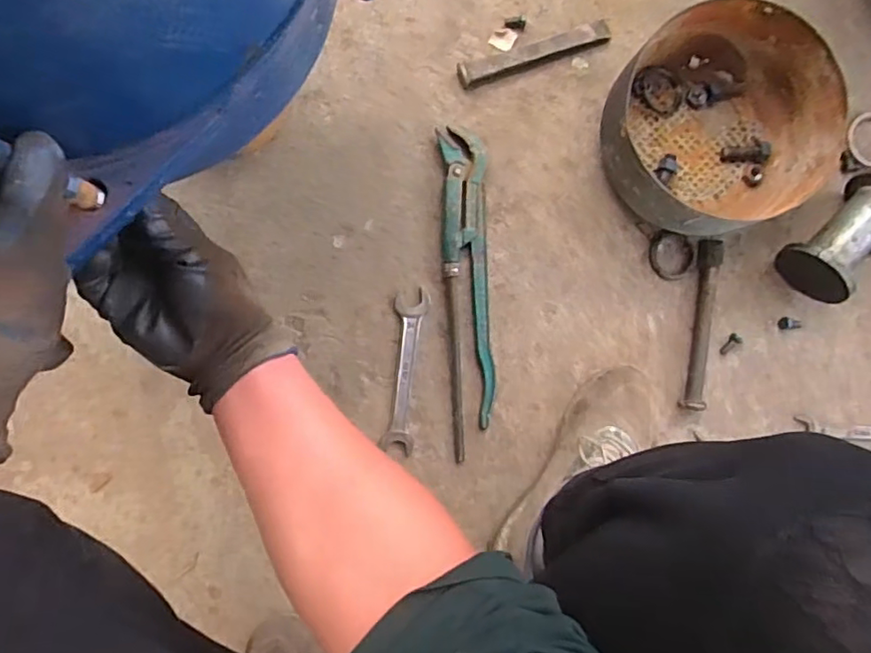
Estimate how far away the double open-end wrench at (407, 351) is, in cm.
73.5
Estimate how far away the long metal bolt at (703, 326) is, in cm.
73.9
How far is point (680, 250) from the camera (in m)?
0.756
